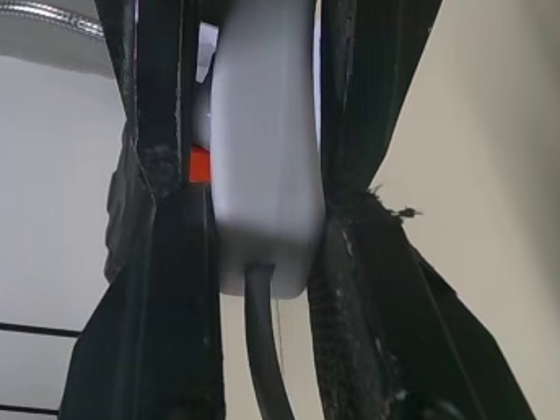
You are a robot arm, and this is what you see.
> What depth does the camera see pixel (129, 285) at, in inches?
Roughly 2.8 in.
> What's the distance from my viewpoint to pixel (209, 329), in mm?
Roughly 67 mm.
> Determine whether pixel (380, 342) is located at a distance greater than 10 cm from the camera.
Nope.
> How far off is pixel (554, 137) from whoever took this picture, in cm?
Roughly 16.5 cm.
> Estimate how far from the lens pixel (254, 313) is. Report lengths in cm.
Roughly 8.5 cm.
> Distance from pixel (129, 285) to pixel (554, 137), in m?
Roughly 0.129 m.
